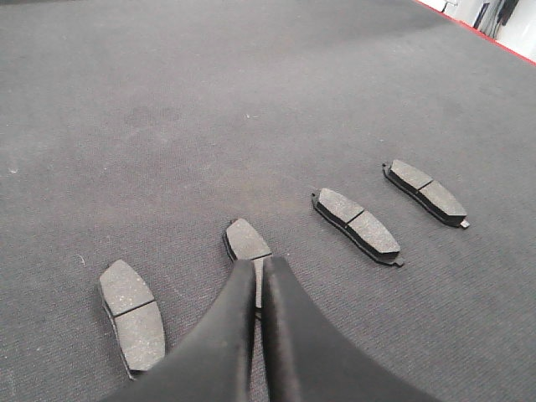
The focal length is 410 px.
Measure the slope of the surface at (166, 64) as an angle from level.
Approximately 0°.

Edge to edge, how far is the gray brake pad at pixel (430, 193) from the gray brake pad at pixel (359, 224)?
Approximately 7.1 cm.

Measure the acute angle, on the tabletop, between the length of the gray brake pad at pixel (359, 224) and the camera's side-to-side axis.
Approximately 48°.

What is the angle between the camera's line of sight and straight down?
Approximately 45°.

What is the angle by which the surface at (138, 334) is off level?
Approximately 1°.

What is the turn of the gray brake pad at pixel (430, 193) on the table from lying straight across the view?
Approximately 54°.

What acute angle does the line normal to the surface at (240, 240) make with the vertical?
Approximately 1°.

